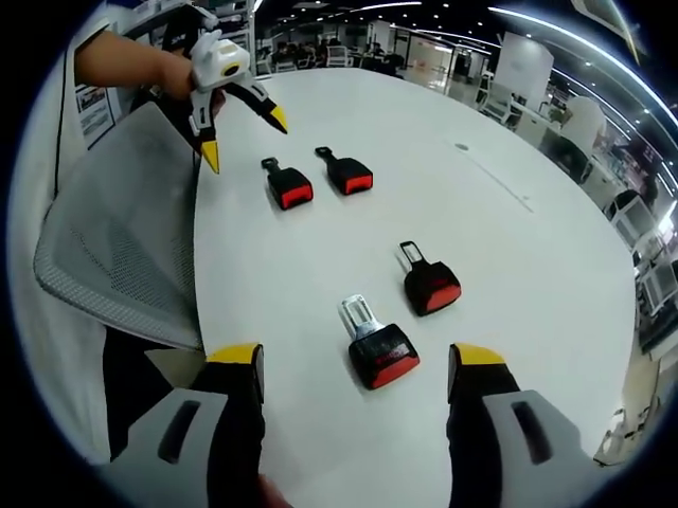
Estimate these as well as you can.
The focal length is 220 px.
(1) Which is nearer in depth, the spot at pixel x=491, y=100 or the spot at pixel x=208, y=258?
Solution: The spot at pixel x=208, y=258.
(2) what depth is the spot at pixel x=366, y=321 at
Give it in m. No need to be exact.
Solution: 0.22 m.
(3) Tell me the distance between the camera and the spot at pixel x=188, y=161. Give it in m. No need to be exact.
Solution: 0.37 m.
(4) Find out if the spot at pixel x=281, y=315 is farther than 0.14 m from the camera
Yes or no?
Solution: Yes.
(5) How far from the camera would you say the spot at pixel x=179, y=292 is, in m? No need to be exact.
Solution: 0.23 m.
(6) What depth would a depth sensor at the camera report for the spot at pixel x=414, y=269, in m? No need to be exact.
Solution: 0.24 m.
